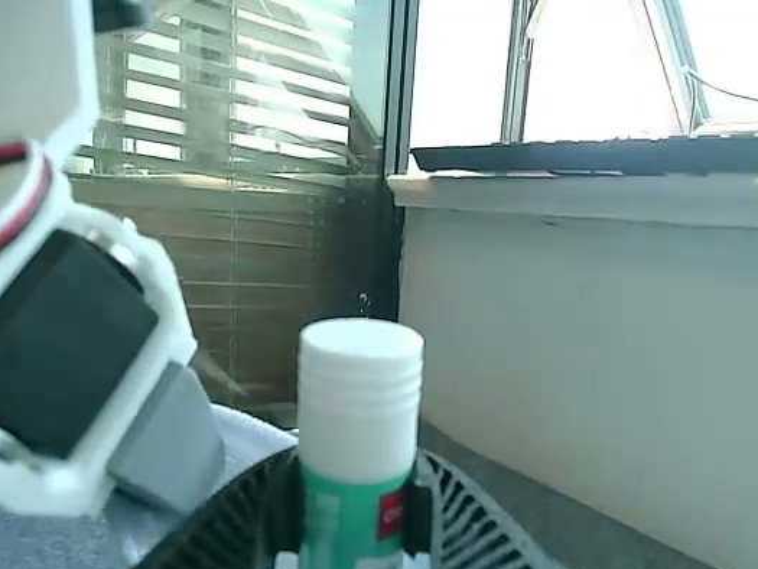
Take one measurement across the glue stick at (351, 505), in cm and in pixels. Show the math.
Actual span: about 1.8 cm
Opposite edges: (303, 504), (403, 507)
Span in the image = sqrt((403 - 303)^2 + (507 - 504)^2) = 100 px
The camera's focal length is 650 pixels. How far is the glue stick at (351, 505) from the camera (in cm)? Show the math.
Depth = focal length * actual span / span in the image = 650 * 1.8 / 100 = 11.7 cm
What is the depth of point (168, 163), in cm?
63.6
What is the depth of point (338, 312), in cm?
75.4
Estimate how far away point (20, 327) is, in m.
0.11
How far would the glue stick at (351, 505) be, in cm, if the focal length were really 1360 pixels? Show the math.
Depth = focal length * actual span / span in the image = 1360 * 1.8 / 100 = 24.5 cm
